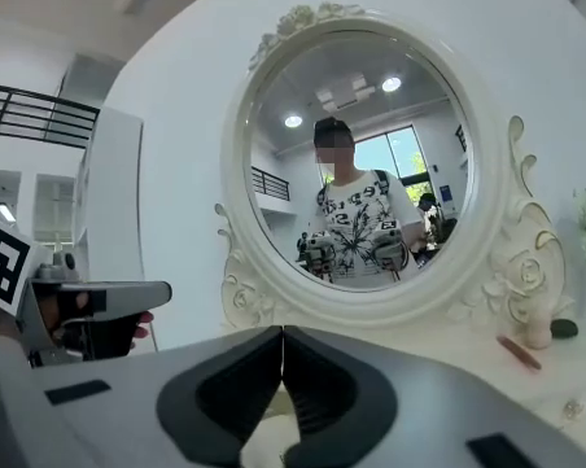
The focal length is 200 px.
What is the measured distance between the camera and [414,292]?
25.7cm

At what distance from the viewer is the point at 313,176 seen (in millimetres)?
401

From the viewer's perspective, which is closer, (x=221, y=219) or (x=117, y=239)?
(x=221, y=219)

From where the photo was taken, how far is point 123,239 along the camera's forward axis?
0.75 meters

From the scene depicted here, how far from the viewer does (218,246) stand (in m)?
0.50

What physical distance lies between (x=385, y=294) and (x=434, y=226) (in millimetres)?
136

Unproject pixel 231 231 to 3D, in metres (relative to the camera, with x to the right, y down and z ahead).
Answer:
(-0.139, -0.005, 0.428)

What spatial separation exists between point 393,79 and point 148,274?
110.9 centimetres

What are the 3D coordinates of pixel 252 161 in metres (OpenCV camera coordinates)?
(-0.098, -0.176, 0.449)

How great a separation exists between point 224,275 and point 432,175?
18.62 inches

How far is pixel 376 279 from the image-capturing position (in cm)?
31.7

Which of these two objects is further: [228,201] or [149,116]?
[149,116]

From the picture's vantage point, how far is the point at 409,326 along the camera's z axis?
10.58 inches

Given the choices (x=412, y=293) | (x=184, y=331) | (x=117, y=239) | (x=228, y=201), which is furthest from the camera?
(x=117, y=239)

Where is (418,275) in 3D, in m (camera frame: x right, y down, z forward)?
(0.195, 0.065, 0.276)

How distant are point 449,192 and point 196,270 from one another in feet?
2.11

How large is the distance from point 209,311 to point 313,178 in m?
0.47

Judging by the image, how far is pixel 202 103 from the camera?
1.802 ft

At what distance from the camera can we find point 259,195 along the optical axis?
439 mm

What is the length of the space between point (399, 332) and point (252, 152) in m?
0.48

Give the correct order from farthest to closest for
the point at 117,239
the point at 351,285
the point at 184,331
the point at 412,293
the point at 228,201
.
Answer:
the point at 117,239 → the point at 184,331 → the point at 228,201 → the point at 351,285 → the point at 412,293

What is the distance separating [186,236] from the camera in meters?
0.58

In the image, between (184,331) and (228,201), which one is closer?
(228,201)
